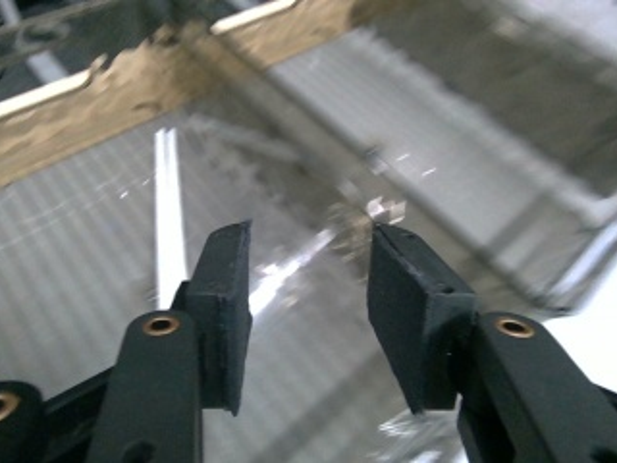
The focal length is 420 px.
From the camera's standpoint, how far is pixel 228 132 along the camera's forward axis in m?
0.259

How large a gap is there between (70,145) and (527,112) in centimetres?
29.7

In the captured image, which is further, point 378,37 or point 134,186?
point 378,37

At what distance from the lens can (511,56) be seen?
27.4 centimetres

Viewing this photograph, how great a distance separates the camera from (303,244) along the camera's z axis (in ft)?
0.788

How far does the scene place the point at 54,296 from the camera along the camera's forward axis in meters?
0.202

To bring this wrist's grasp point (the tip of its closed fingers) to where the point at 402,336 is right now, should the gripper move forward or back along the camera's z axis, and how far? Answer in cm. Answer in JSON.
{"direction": "back", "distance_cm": 2.7}

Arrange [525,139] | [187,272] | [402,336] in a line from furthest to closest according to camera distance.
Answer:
1. [525,139]
2. [187,272]
3. [402,336]

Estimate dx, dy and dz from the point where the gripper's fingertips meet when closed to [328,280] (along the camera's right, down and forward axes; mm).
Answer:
(11, 19, 117)

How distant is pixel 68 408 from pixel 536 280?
25.7 centimetres

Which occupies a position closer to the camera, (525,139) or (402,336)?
(402,336)

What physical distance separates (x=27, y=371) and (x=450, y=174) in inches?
10.59

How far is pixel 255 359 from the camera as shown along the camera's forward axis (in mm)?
202

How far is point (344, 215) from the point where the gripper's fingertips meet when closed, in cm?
8.8

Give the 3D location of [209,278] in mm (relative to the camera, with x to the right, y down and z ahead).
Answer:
(-19, 9, 80)

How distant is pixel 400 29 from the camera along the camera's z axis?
328mm

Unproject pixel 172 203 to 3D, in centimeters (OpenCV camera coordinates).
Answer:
(-8.0, -1.6, 24.0)

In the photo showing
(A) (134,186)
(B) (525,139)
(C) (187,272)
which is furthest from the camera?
(B) (525,139)

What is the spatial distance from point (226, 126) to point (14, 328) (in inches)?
6.27

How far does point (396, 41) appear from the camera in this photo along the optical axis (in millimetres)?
338

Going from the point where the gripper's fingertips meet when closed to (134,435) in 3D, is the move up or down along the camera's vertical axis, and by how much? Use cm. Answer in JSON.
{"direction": "down", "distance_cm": 1.7}

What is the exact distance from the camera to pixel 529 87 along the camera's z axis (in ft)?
0.911

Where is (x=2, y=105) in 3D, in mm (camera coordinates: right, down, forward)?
(-169, -70, 217)

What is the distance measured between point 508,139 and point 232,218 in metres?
0.205

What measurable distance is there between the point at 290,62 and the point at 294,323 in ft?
0.698

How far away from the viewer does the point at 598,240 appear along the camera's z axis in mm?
267

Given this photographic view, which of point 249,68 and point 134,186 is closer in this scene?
point 249,68
